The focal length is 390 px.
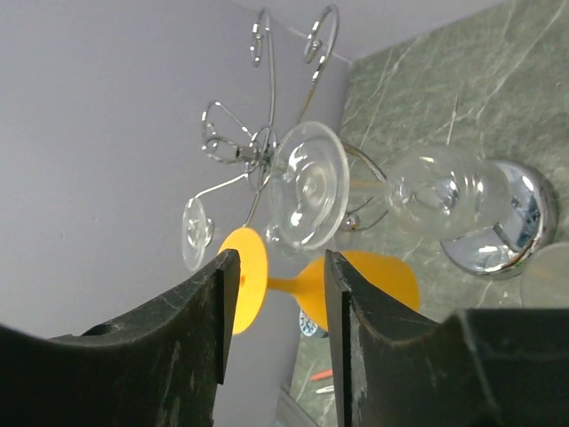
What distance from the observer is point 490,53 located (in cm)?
51.0

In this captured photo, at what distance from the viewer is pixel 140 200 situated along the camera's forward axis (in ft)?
2.142

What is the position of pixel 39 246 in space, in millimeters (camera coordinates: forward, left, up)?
(592, 371, -51)

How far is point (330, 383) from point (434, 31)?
620mm

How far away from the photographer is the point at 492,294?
1.490ft

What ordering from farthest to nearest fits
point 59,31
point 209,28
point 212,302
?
1. point 209,28
2. point 59,31
3. point 212,302

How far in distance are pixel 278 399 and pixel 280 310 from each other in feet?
0.641

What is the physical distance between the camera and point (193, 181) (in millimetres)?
690

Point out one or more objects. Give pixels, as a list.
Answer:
- clear wine glass (309,184)

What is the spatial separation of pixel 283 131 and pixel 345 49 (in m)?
0.209

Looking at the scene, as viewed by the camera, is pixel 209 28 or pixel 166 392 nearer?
pixel 166 392

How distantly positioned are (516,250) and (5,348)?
48.1cm

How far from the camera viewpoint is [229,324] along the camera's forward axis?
12.7cm

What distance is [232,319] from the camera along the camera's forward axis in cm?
13.3

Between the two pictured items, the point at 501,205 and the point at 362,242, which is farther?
the point at 362,242

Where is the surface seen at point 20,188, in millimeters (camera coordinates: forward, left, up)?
(574, 388, 37)

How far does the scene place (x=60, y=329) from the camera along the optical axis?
24.19 inches

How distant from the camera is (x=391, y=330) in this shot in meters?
0.070
